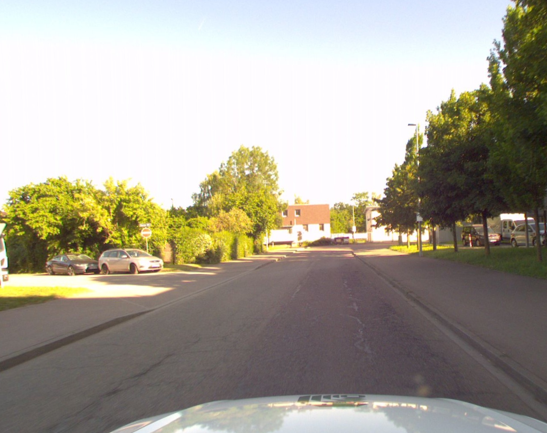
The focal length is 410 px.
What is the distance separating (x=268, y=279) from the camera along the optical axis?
681 inches

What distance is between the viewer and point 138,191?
30611mm

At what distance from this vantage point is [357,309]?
8.84 m

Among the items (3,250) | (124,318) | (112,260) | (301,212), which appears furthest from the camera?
(301,212)

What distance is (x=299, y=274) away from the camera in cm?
1865

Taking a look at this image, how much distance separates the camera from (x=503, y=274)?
12.8 m

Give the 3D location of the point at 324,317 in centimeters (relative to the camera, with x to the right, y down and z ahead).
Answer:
(106, 198, 808)

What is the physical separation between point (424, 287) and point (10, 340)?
30.7ft

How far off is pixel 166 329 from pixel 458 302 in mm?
6020

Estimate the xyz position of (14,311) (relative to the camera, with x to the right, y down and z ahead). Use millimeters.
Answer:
(-6683, 2488, 11765)

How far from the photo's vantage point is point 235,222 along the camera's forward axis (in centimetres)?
3678

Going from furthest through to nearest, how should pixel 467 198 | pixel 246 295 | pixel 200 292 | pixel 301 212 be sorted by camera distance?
pixel 301 212
pixel 467 198
pixel 200 292
pixel 246 295

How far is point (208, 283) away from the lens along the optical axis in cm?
1739

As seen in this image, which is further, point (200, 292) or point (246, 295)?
point (200, 292)

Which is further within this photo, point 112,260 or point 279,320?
point 112,260

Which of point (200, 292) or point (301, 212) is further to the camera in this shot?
point (301, 212)

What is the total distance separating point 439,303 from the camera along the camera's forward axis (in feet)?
27.3

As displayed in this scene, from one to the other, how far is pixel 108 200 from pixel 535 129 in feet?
89.6

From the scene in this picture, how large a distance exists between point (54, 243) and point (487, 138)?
100.0 ft

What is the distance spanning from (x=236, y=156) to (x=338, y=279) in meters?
41.9

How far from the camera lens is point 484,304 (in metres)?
7.88

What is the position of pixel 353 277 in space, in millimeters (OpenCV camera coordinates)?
(3188, 2377, 15803)

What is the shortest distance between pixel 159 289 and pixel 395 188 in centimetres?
2352
